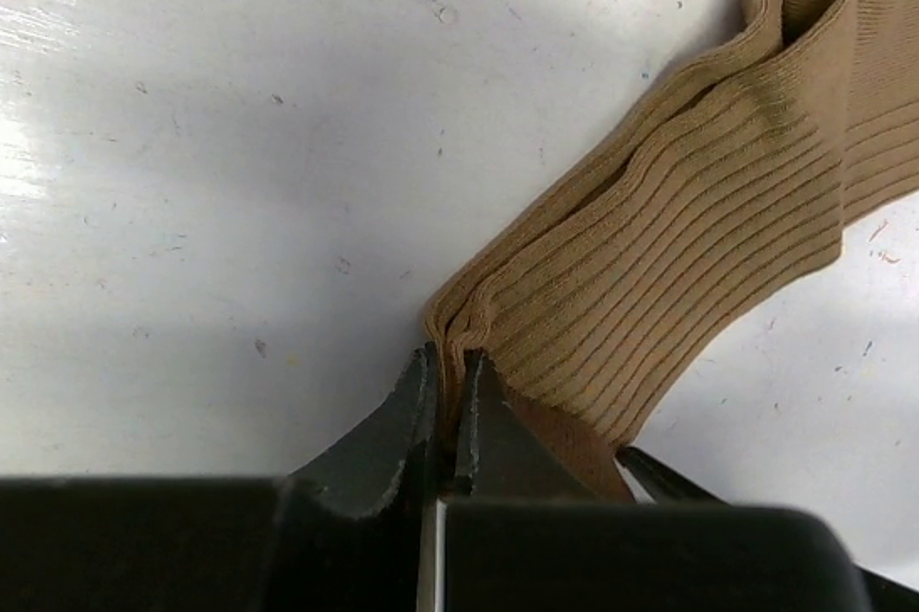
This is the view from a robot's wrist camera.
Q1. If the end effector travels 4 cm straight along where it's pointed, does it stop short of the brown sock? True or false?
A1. True

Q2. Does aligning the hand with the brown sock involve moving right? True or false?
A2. True

